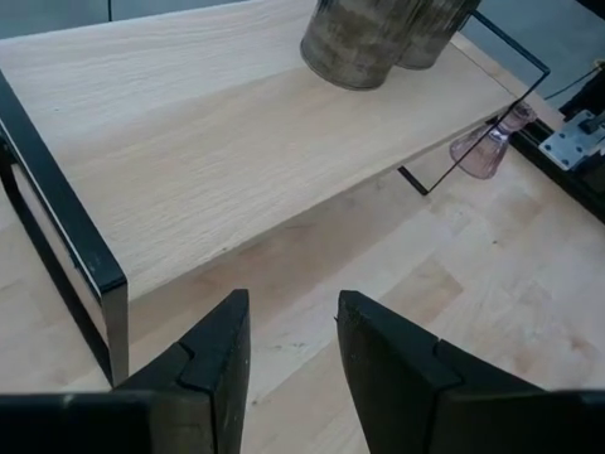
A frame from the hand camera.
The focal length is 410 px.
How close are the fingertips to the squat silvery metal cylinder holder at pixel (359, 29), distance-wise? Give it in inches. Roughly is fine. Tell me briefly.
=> About 10 inches.
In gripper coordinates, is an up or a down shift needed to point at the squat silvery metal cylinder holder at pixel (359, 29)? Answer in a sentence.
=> Go up.
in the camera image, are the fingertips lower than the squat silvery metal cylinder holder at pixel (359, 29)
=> Yes.
